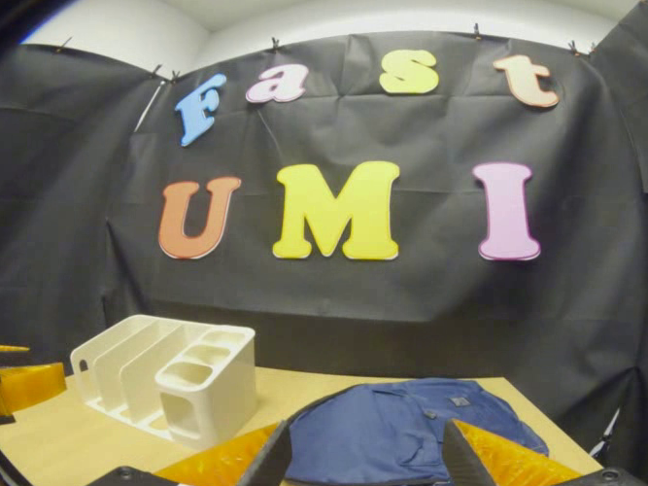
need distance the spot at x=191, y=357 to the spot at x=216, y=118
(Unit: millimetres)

992

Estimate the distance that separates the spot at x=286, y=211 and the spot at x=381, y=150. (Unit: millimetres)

343

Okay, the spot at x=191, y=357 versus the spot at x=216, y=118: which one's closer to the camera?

spot at x=191, y=357

